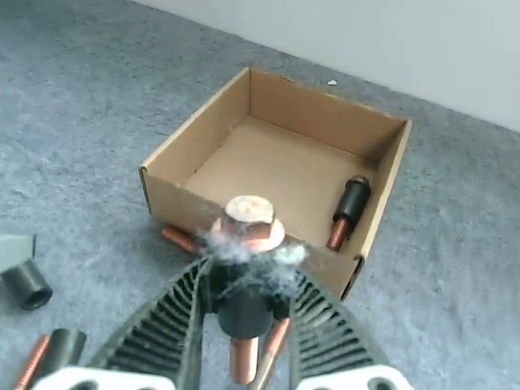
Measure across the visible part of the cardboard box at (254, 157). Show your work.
True size ≈ 15.2 cm
Edge pixels: (180, 126), (382, 213)
Size in pixels = √((382 − 180)² + (213 − 126)²) = 220 px
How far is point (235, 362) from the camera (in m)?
0.127
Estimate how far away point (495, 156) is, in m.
0.358
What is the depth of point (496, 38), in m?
0.348
